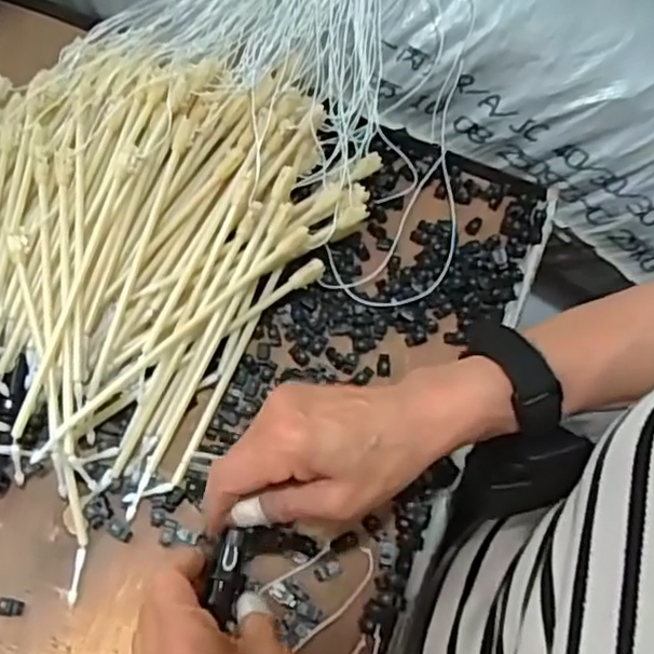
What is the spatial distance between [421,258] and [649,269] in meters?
0.276

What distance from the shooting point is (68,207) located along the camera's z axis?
1.399ft

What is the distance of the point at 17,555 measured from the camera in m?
0.390

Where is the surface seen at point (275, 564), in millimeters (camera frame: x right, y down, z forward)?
(-33, 137, 409)

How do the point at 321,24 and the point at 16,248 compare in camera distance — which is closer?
the point at 16,248

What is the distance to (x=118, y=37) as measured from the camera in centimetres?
49.8

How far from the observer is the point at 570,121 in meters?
0.590

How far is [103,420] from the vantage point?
16.70 inches

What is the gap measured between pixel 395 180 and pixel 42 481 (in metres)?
0.340

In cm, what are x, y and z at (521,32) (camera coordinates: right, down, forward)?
(14.8, -23.3, 55.3)

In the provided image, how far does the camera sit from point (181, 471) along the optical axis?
1.378 feet

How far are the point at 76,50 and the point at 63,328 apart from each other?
0.773 ft

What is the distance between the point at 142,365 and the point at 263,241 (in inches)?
4.76

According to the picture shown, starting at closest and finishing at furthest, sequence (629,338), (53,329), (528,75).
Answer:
1. (629,338)
2. (53,329)
3. (528,75)

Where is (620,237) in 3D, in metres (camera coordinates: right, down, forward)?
(0.256, -0.084, 0.661)

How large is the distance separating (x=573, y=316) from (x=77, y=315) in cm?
28.6

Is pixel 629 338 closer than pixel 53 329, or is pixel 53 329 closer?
pixel 629 338

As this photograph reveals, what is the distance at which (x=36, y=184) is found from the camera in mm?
427

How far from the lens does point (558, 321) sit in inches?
15.30

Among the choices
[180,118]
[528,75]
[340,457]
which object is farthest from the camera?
[528,75]

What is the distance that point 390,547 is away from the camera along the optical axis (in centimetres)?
42.2

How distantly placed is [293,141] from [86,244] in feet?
0.546

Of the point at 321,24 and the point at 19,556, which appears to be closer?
the point at 19,556
